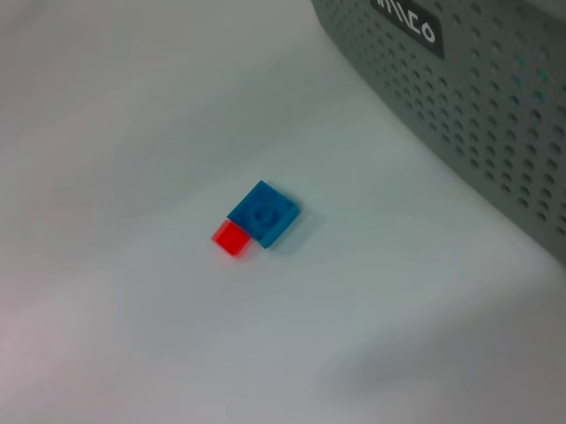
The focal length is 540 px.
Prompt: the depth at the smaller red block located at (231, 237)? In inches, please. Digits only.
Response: 12.8

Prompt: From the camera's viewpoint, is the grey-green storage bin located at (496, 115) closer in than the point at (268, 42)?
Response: yes

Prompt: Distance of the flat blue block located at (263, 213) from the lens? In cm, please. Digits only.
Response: 32.6

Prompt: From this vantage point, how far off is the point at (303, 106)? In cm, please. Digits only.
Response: 36.9

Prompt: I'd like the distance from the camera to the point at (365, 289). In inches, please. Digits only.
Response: 11.5

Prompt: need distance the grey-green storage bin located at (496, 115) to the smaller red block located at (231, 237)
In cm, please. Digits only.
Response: 16.7

